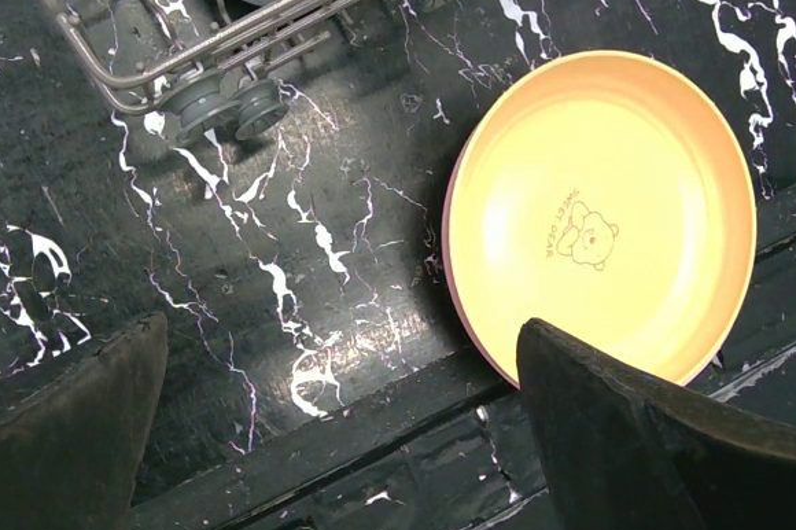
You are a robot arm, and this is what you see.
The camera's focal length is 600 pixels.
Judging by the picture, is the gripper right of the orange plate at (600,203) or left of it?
left
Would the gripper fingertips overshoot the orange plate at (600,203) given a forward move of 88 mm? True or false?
false
